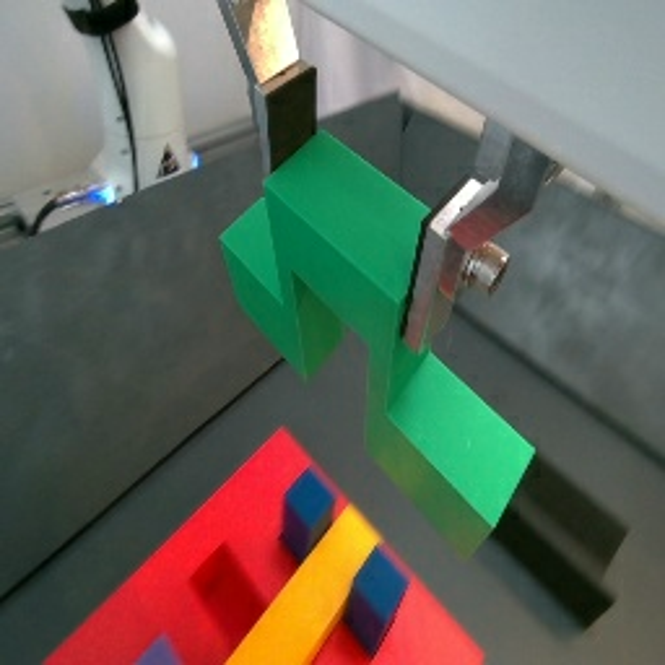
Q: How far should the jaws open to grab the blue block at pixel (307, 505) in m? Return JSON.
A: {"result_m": 0.050}
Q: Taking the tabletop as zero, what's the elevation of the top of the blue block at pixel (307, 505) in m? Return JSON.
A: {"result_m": 0.109}
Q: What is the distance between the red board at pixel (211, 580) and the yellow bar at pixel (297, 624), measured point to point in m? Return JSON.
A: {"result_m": 0.110}
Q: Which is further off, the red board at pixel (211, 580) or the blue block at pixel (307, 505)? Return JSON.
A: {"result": "red board"}
